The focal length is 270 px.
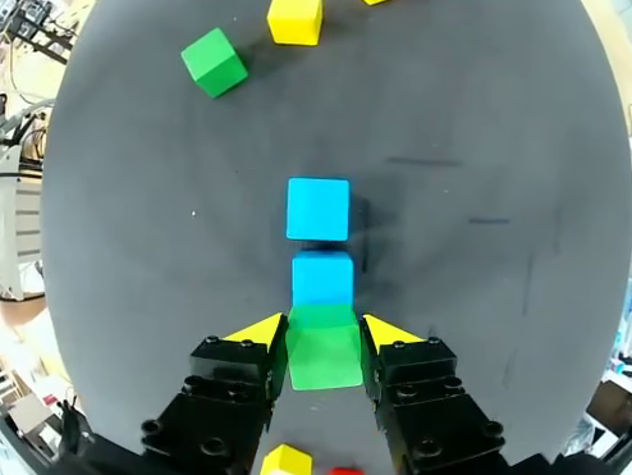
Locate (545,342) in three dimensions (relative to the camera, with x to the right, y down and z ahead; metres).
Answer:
(0.200, 0.099, 0.161)

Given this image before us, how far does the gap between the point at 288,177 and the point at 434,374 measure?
132 mm

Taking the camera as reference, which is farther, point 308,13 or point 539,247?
point 539,247

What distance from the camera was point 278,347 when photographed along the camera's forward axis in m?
0.087

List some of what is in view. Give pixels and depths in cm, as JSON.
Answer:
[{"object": "green cube", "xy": [325, 347], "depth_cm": 10.0}]

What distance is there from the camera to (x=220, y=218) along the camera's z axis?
16.4 cm

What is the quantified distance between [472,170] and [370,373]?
0.473 feet

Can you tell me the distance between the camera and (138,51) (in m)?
0.156

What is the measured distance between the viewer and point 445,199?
156mm

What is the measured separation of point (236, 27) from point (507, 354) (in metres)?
0.333

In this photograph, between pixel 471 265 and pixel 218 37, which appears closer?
pixel 218 37

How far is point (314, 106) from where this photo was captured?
15.5cm

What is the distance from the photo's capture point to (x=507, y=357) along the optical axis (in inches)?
6.45

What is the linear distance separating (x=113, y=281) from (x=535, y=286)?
336 mm

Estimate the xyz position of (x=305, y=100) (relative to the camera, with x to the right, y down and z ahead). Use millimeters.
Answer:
(-8, -86, 155)

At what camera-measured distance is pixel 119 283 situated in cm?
17.3

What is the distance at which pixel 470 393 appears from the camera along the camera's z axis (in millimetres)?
168
